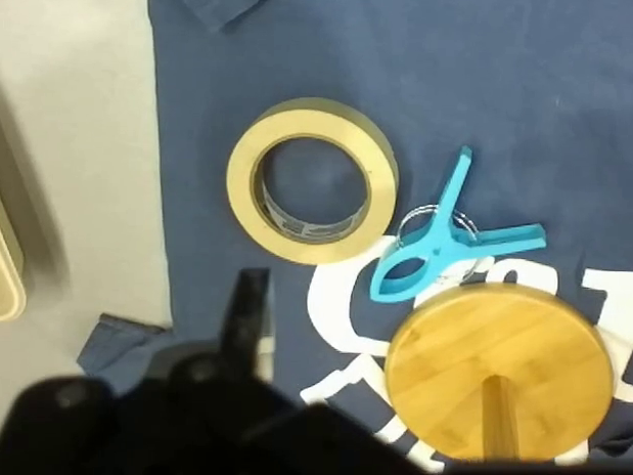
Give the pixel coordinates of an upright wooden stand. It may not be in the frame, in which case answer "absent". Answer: column 499, row 371
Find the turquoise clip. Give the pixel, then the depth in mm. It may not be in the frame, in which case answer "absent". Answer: column 439, row 243, 493mm
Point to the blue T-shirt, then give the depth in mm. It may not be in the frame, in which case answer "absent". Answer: column 589, row 52, 447mm
